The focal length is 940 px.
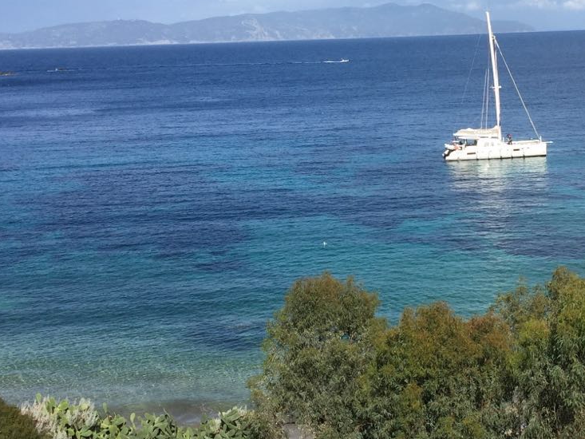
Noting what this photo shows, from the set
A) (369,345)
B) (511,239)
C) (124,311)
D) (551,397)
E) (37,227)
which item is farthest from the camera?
(37,227)

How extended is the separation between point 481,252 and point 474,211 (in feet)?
32.0

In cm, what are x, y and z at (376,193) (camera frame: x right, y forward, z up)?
(548, 6087, 168)

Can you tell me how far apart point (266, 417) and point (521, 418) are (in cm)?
598

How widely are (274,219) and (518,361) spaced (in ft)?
130

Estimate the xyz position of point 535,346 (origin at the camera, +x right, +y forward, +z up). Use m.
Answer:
(4.19, 15.90, -2.22)

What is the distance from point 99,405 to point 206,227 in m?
23.9

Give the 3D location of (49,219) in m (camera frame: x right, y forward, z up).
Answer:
(-14.26, 58.63, 0.07)

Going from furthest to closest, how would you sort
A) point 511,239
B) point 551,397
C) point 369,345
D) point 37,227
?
point 37,227 → point 511,239 → point 369,345 → point 551,397

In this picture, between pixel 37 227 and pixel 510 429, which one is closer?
pixel 510 429

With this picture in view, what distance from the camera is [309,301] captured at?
20223 millimetres

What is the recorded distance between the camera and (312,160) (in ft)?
249

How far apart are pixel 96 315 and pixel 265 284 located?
23.7 ft

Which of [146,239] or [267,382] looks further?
[146,239]

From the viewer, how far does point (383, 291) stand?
40029 millimetres

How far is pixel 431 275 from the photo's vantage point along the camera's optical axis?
138ft

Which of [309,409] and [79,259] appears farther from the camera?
[79,259]

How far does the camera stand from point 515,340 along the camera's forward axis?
1761cm

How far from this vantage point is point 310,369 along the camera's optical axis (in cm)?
1982

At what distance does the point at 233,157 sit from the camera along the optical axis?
8010cm

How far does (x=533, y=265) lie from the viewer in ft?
139

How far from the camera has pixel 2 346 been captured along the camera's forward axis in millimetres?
37387

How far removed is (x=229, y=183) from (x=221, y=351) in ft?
109
